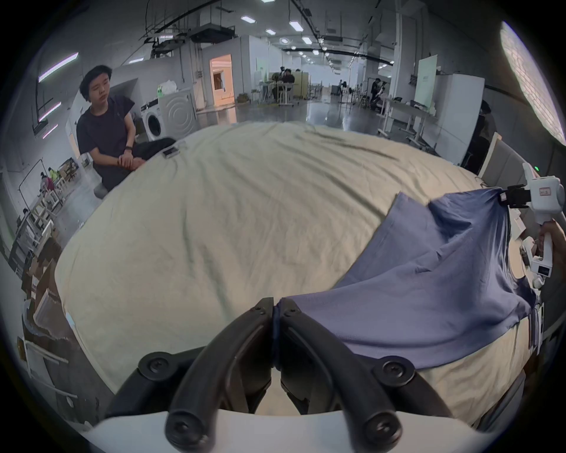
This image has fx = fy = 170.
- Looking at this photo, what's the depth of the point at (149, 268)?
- Approximately 9.0 inches.
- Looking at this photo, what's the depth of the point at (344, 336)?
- Approximately 6.4 inches.
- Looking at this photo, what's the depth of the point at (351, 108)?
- Approximately 172.3 inches.
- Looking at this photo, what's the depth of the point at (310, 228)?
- Approximately 11.2 inches.
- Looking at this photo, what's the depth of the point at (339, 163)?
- Approximately 17.7 inches.
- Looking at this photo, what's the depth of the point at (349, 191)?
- Approximately 14.0 inches.
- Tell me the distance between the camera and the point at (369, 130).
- Approximately 106.0 inches.
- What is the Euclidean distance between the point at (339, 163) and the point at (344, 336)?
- Approximately 17.2 inches.
